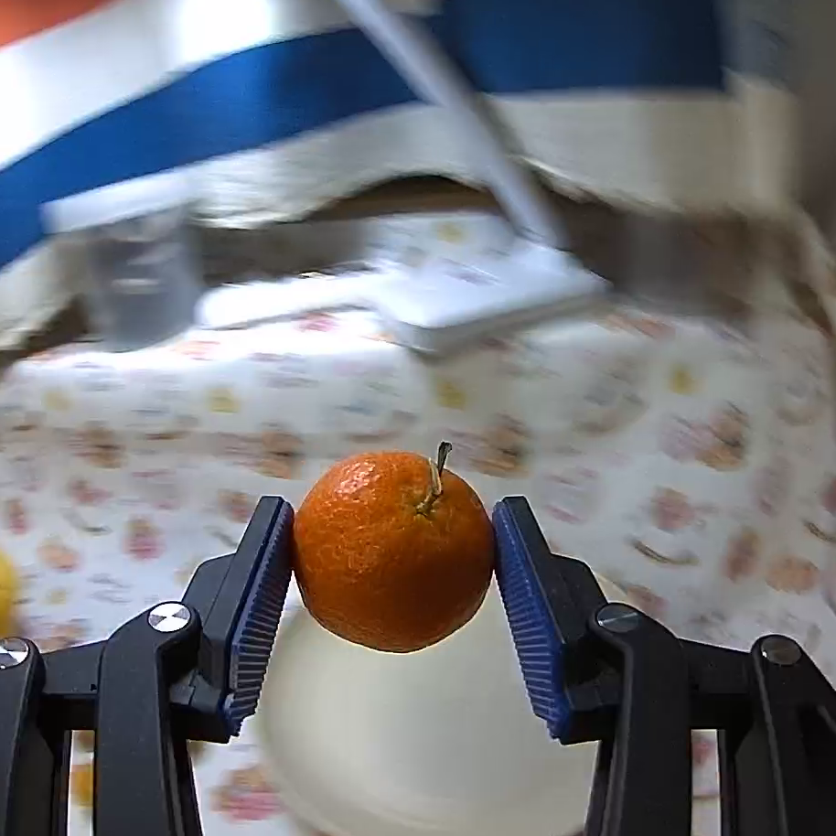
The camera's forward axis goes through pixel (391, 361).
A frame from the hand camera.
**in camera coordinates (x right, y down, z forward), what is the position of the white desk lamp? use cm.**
(2.3, -3.0, 29.2)

